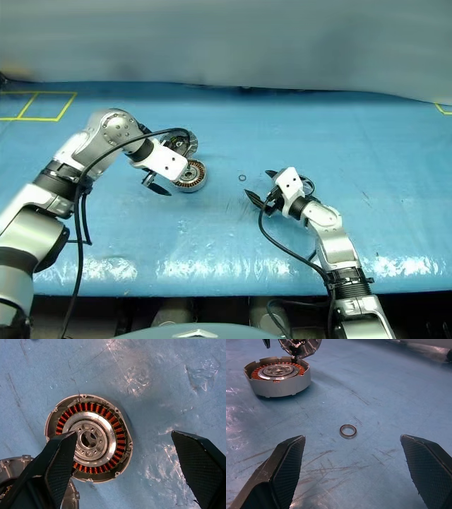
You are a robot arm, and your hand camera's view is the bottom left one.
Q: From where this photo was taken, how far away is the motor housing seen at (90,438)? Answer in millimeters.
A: 149 millimeters.
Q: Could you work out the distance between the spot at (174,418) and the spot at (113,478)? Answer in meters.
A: 0.088 meters.
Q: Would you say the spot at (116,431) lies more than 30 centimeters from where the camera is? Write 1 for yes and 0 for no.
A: 0
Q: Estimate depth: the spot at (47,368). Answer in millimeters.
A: 166 millimeters.
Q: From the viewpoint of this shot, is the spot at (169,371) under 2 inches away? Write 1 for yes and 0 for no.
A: 0
